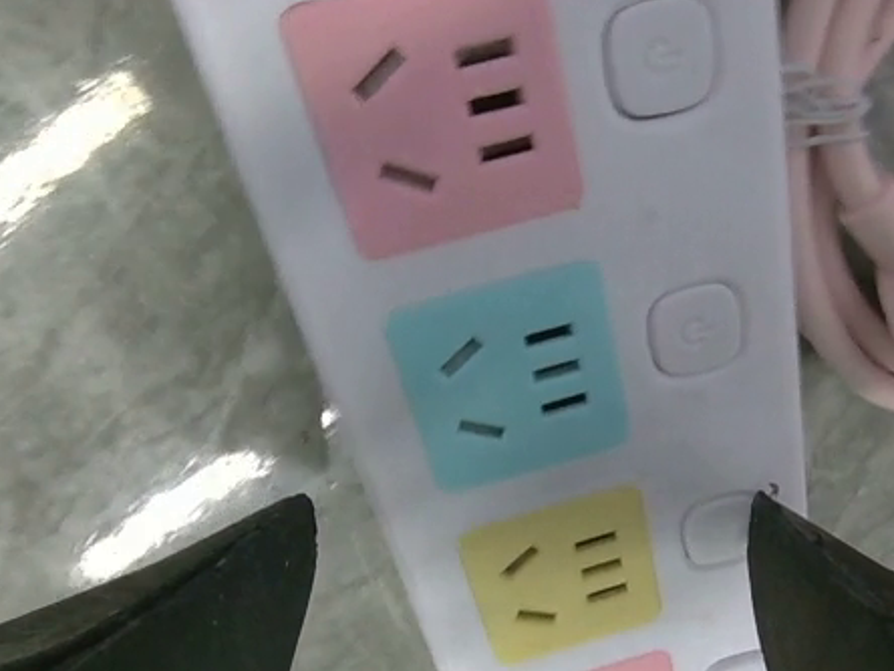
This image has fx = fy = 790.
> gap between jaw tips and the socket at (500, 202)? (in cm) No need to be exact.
6 cm.
